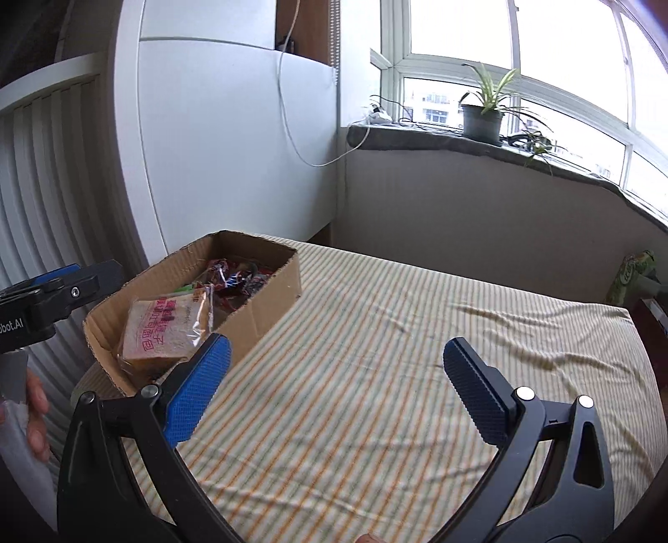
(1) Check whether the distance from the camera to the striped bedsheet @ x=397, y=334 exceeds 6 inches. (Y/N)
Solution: Y
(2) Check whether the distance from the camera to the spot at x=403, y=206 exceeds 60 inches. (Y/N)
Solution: N
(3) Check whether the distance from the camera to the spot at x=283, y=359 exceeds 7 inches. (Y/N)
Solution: Y
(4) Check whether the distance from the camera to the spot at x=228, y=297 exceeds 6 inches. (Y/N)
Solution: Y
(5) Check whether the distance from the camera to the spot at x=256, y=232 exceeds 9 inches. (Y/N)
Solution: Y
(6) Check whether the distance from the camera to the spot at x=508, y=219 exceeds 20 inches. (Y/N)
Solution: Y
